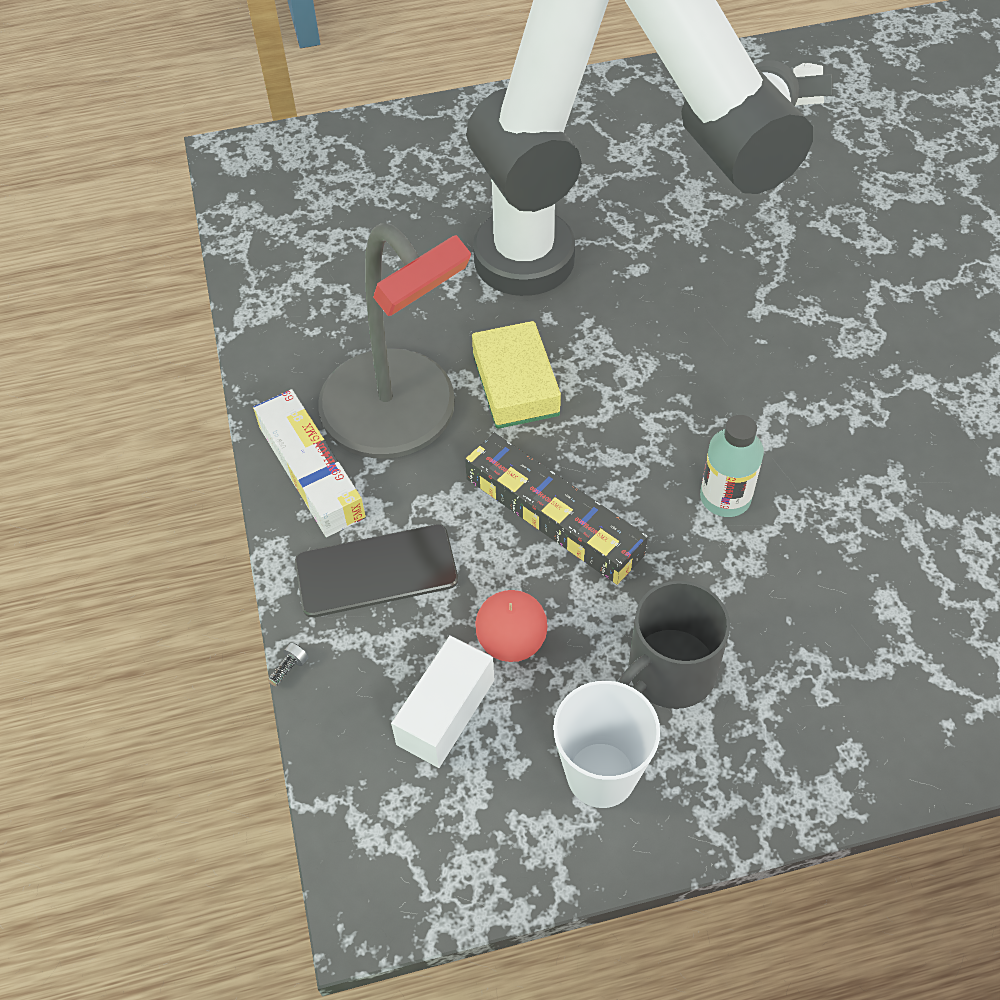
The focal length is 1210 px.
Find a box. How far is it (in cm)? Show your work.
Pixel: (556, 508)
Edges: (475, 450), (636, 563)
Size in the image = √((636 − 475)² + (563 − 450)²) = 197 px
Real size ≈ 20.6 cm
Distance from the camera = focal length × real size ÷ size in the image = 1210 × 20.6 ÷ 197 = 126.5 cm
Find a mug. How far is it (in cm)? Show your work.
Pixel: (680, 636)
Edges: (661, 706), (692, 582)
Size in the image = √((692 − 661)² + (706 − 582)²) = 128 px
Real size ≈ 12.0 cm
Distance from the camera = focal length × real size ÷ size in the image = 1210 × 12.0 ÷ 128 = 113.4 cm
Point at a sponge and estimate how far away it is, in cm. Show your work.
Pixel: (516, 375)
Edges: (482, 385), (549, 364)
Size in the image = √((549 − 482)² + (385 − 364)²) = 70 px
Real size ≈ 7.7 cm
Distance from the camera = focal length × real size ÷ size in the image = 1210 × 7.7 ÷ 70 = 133.1 cm
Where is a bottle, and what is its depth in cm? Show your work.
Pixel: (732, 468)
Edges: (707, 459), (758, 472)
Size in the image = √((758 − 707)² + (472 − 459)²) = 53 px
Real size ≈ 5.1 cm
Distance from the camera = focal length × real size ÷ size in the image = 1210 × 5.1 ÷ 53 = 116.4 cm
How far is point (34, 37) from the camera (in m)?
3.129
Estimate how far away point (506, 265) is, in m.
1.410
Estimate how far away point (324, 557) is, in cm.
122.0
